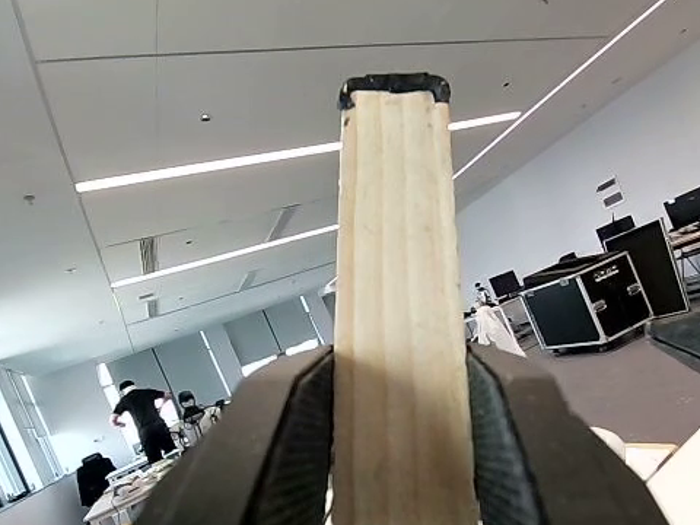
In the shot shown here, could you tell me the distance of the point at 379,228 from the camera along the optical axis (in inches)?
4.21

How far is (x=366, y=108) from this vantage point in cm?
12.3

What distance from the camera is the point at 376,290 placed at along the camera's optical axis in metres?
0.10

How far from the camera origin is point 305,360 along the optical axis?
0.273ft

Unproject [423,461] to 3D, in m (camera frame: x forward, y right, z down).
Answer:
(0.080, 0.014, 0.038)

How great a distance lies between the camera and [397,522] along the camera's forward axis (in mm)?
76

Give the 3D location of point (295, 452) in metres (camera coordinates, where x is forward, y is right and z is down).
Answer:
(0.066, -0.009, 0.029)

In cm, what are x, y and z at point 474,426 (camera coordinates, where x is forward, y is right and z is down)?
(8.0, 2.4, 3.2)

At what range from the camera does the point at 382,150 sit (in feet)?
0.39

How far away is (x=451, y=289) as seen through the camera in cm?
9.8

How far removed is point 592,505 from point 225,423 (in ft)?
0.17

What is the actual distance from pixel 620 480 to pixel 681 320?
0.11 metres

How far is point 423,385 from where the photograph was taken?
0.09 meters

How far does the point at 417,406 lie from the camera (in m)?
0.09
